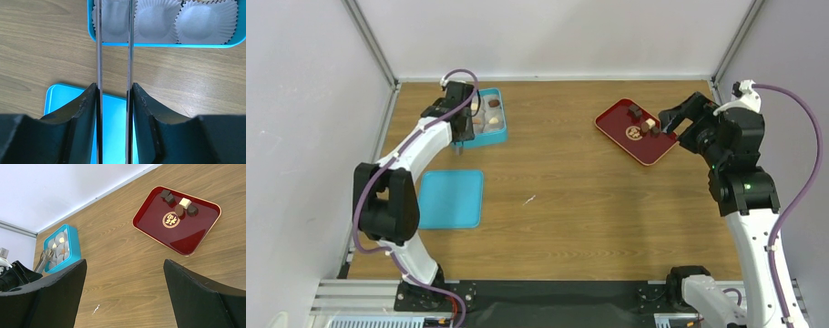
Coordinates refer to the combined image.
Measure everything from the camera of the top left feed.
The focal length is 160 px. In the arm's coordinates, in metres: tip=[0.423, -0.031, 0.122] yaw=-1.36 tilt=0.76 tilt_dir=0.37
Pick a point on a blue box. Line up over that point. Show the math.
Blue box: pixel (160, 44)
Going straight down, the gripper lands at: (126, 69)
Offset right in the image ≈ 0.045 m
Offset up in the image ≈ 0.039 m
Image right, in the arm's axes = (cos(yaw), sin(yaw)) = (cos(-1.36), sin(-1.36)) = (0.209, -0.978)
Image up, in the arm's axes = (-sin(yaw), cos(yaw)) = (0.978, 0.209)
Move = offset right × image right + offset up × image up = 0.045 × (0.209, -0.978) + 0.039 × (0.978, 0.209) = (0.048, -0.036) m
Target = tip + move = (0.423, -0.031) + (0.048, -0.036) = (0.471, -0.067) m
Distance to move = √(0.048² + (-0.036)²) = 0.060 m
Lined up already (within 0.02 m)? 0.060 ≥ 0.02, so no
